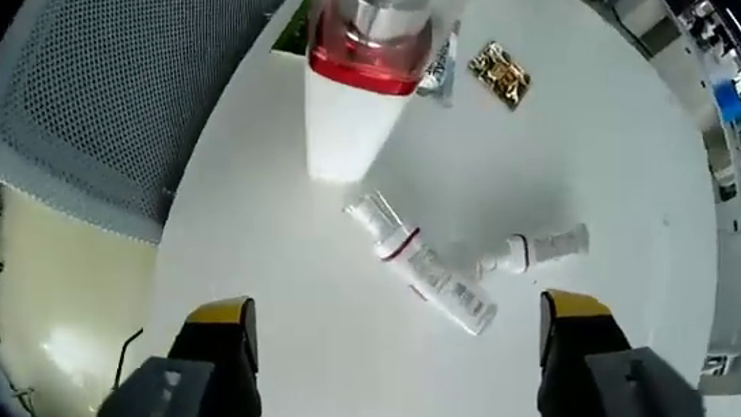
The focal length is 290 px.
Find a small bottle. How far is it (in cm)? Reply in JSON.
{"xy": [399, 247], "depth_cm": 16.2}
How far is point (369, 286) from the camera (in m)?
0.17
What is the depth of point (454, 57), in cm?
25.6
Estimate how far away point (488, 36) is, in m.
0.29
